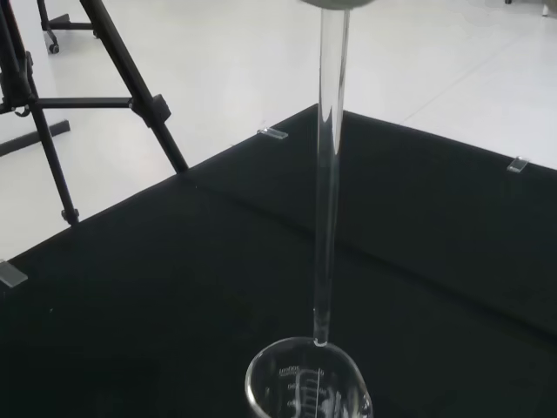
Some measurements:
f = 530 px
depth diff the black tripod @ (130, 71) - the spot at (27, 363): 0.23m.
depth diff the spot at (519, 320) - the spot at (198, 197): -0.17m.
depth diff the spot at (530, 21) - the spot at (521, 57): 0.88m.
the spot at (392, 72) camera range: 3.52m.
